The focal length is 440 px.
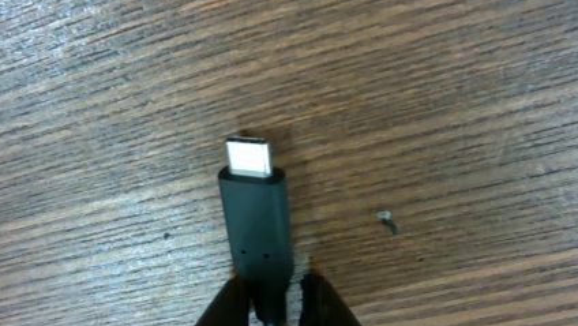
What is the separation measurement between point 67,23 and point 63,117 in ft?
0.058

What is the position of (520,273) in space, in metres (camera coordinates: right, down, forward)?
(0.047, 0.022, 0.092)

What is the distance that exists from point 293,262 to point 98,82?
0.168 ft

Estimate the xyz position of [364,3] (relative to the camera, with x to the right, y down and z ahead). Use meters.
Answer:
(0.012, -0.025, 0.069)

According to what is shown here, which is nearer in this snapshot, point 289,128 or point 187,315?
point 289,128

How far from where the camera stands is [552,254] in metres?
0.090

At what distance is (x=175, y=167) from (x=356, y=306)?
0.049 meters

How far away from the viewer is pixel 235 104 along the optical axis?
0.078 metres

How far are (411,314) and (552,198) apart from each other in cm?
3.8

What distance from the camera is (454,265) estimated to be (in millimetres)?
92

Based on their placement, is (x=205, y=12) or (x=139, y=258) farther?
(x=139, y=258)

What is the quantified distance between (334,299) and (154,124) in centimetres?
4.6

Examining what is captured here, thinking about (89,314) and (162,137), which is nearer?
(162,137)

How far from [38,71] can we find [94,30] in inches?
0.54

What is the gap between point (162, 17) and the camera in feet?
0.233

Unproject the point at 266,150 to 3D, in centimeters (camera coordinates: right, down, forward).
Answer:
(-0.4, -0.2, 7.9)

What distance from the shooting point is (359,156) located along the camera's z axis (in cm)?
8.1

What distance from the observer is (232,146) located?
0.259 ft

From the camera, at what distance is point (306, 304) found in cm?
9.6

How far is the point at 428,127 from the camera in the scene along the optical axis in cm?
7.8

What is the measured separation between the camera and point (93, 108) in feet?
0.261
